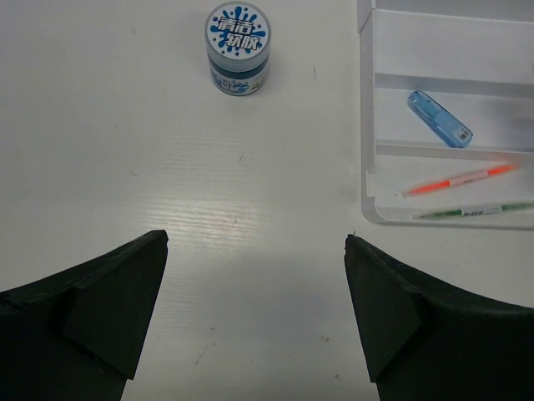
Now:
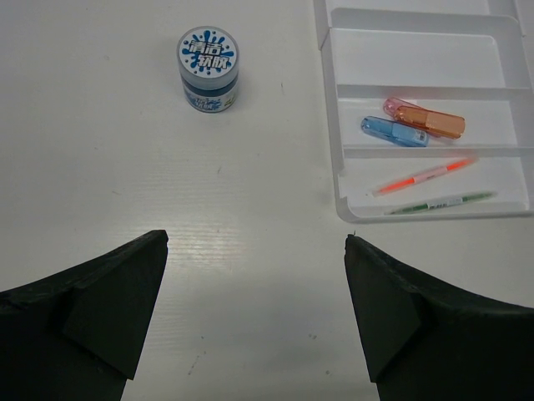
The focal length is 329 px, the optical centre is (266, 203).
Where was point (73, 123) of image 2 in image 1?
[95, 98]
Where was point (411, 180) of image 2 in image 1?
[446, 183]
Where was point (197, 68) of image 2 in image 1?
[225, 48]
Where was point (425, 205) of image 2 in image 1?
[459, 212]
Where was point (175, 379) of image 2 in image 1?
[181, 368]
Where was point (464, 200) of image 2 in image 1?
[503, 208]
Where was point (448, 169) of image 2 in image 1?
[489, 173]
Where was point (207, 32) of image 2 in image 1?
[238, 8]
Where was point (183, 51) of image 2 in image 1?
[212, 28]
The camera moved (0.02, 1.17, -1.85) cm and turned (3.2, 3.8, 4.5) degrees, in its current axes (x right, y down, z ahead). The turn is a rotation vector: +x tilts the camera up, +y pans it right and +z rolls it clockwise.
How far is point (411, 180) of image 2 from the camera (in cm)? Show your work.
Match in image 1: (446, 183)
Lens distortion: small
With the camera's turn undone = (446, 183) rotated by (-3.2, -3.8, -4.5) degrees = (417, 189)
Disparity in y = 189 − 180 = 9 px, too small to triangulate
Estimated depth ≈ 39.9 cm
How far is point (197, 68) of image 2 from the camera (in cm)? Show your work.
Match in image 1: (225, 48)
Lens distortion: small
With the camera's turn undone = (225, 48) rotated by (-3.2, -3.8, -4.5) degrees = (193, 73)
Disparity in y = 73 − 68 = 5 px, too small to triangulate
Estimated depth ≈ 32.6 cm
